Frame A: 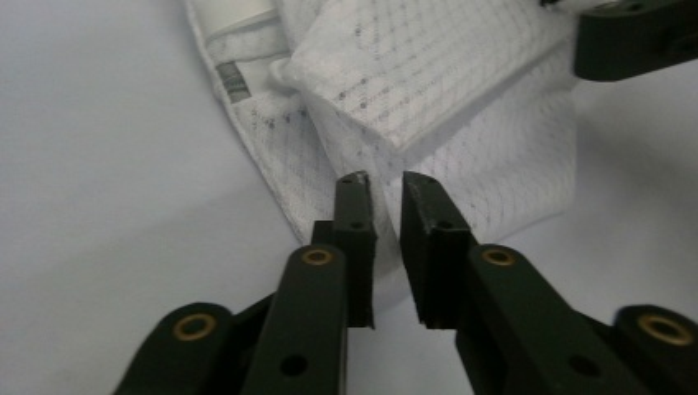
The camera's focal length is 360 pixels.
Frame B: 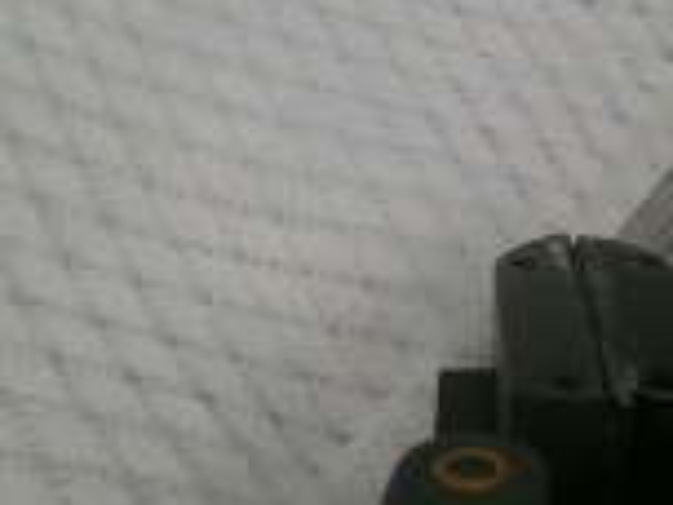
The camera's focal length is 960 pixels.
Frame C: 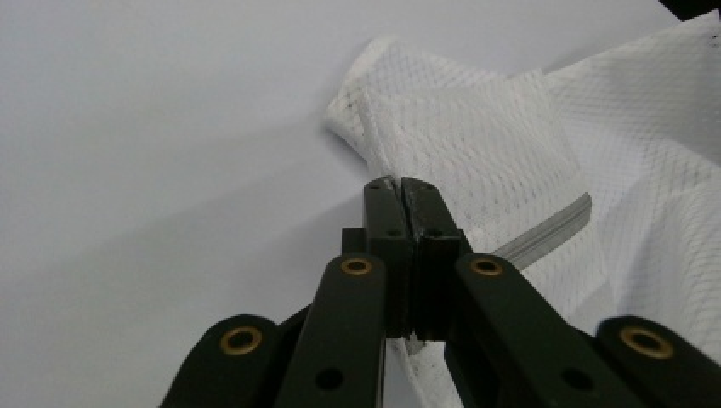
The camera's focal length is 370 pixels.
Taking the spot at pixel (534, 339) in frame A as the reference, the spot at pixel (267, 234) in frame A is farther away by 64 mm.
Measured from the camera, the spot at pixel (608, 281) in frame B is 93 mm away.
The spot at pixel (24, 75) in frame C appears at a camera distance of 161 mm.
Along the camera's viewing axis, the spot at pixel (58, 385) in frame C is 118 mm out.
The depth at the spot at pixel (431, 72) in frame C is 235 mm.
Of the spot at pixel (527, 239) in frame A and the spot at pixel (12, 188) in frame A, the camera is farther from the spot at pixel (527, 239) in frame A.
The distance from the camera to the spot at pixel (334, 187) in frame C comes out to 180 mm.
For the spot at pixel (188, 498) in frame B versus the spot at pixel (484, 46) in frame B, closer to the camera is the spot at pixel (188, 498) in frame B.
